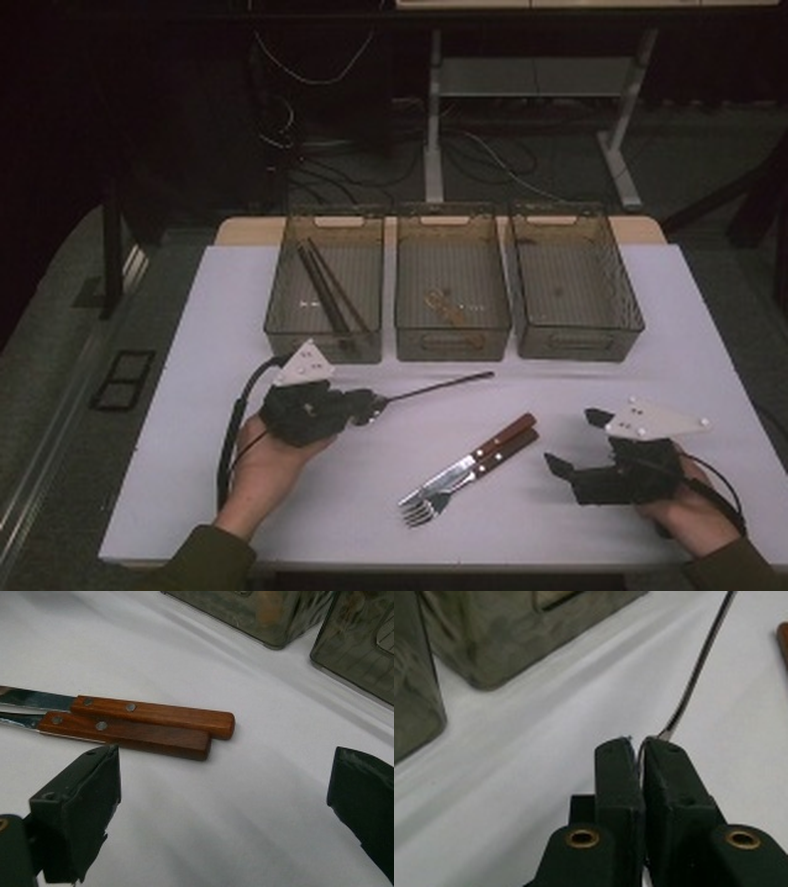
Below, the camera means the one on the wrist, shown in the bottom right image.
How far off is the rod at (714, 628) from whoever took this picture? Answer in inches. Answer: 10
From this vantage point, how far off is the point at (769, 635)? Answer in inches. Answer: 10
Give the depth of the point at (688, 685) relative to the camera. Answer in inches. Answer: 9
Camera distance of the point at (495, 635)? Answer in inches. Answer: 7
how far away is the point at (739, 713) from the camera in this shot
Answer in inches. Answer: 9
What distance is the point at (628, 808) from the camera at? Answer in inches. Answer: 3
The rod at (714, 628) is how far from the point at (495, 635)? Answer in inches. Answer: 6
